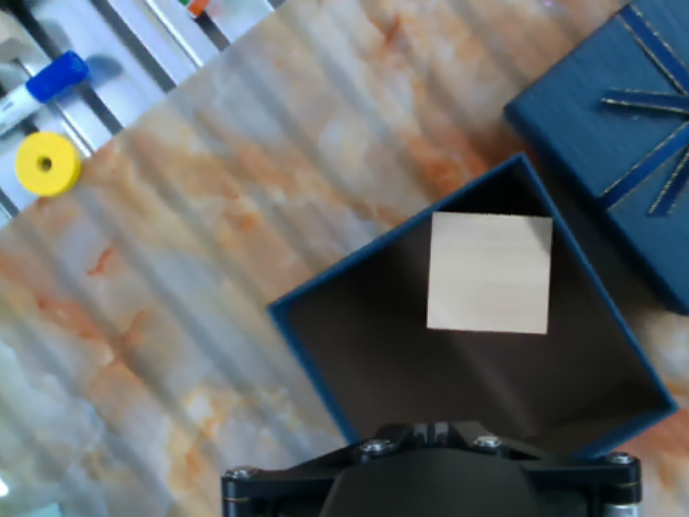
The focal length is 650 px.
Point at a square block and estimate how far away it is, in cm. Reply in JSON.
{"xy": [490, 249], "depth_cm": 31.8}
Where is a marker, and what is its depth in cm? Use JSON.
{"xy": [65, 72], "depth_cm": 36.3}
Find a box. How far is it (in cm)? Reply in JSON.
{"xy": [563, 389], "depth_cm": 37.7}
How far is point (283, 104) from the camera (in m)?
0.375
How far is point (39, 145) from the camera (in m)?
0.372
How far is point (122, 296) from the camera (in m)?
0.382
